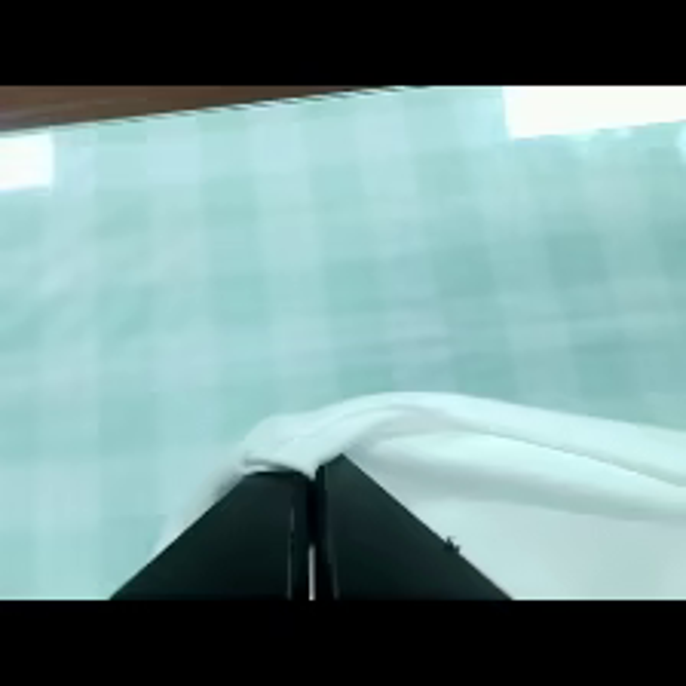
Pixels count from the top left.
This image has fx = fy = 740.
Estimate the distance that separates the spot at 280,356 and the spot at 623,274. Report lengths in centimeters. Leave out the unit. 24.0
Estimate the distance that separates the spot at 307,411 and the spot at 571,148. Report lengths in centimeters. Leave out the unit. 26.8
Estimate the distance that separates the spot at 53,320 and the spot at 534,344. Report lengths in centimeters. Leave out the unit. 32.2
Need depth of the spot at 307,411 from the camera. Report lengths in centimeters. Leave out the unit. 47.4
does the spot at 534,344 exceed 100 centimetres in distance from the camera
(yes/no) No
distance camera the spot at 620,252
Report lengths in centimeters. Leave out the unit. 50.5
depth from camera for the spot at 280,356
Report lengths in centimeters. Leave out the unit. 48.9
